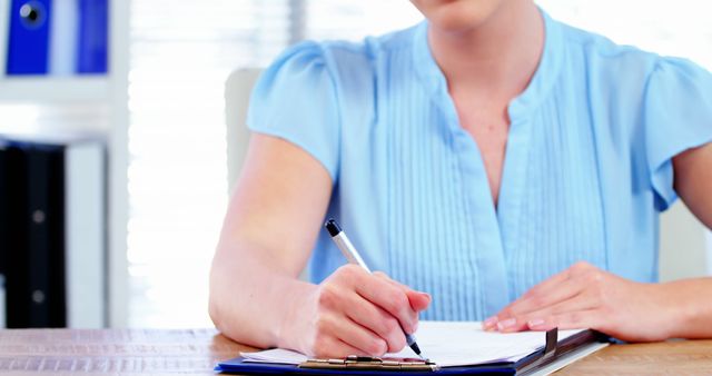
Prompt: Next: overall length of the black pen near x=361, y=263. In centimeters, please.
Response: 13.7 centimeters.

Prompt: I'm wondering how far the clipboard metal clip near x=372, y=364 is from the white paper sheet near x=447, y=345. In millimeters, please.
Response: 115 millimeters.

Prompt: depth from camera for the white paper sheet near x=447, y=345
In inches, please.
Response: 54.6 inches.

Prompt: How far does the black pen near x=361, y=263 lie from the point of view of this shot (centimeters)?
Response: 136.7 centimeters.

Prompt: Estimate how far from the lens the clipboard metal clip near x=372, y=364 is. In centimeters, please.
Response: 129.2 centimeters.

